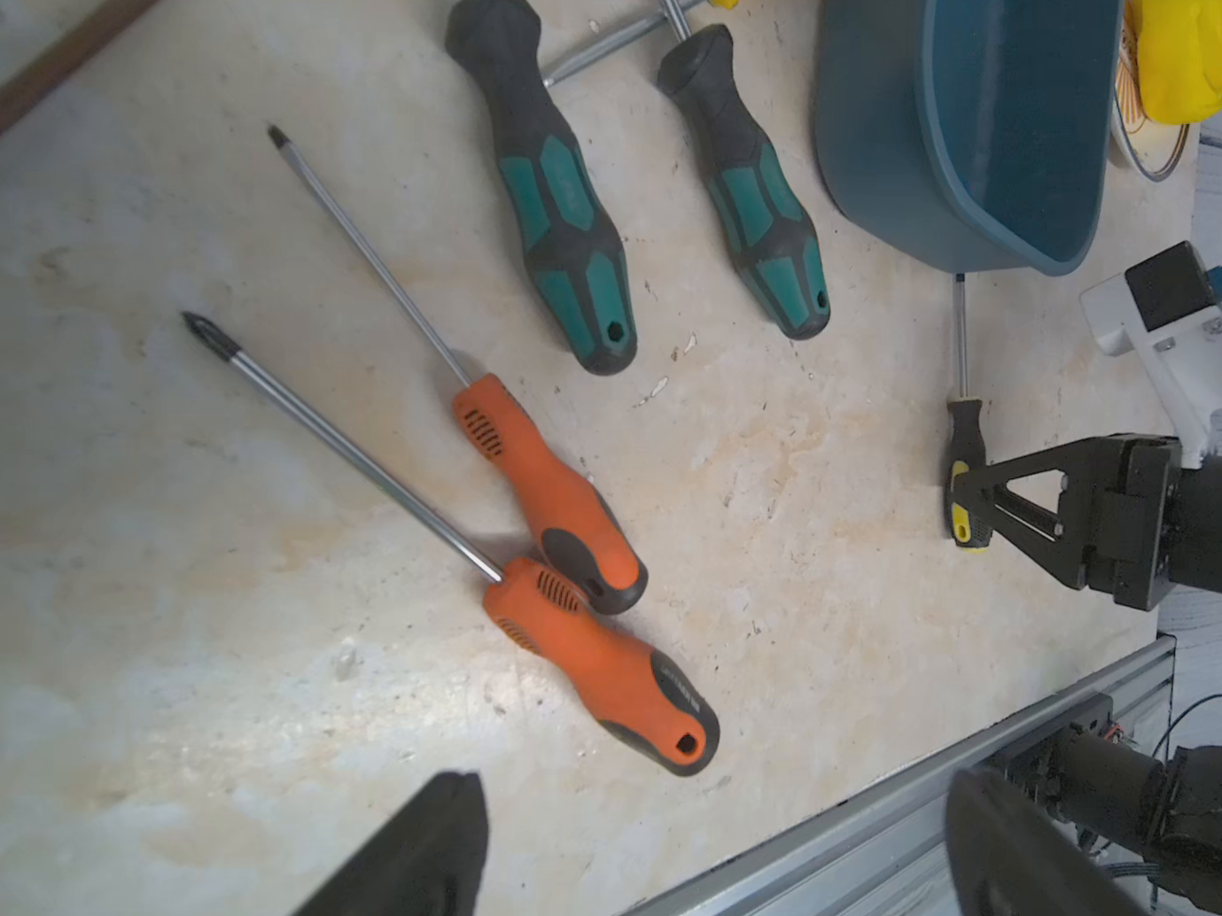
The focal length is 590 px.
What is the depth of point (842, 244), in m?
0.284
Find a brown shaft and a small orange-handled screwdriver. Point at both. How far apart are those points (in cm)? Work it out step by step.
Brown shaft: pixel (49, 70), depth ≈ 12.3 cm
Small orange-handled screwdriver: pixel (634, 687), depth ≈ 19.4 cm
Gap across the image ≈ 18.5 cm
Depth gap = 19.4 - 12.3 = 7.1 cm
Straight-line distance = sqrt(gap across the image^2 + depth gap^2) = sqrt(18.5^2 + 7.1^2) = 19.8 cm
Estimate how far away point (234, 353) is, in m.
0.144
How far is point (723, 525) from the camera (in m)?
0.249
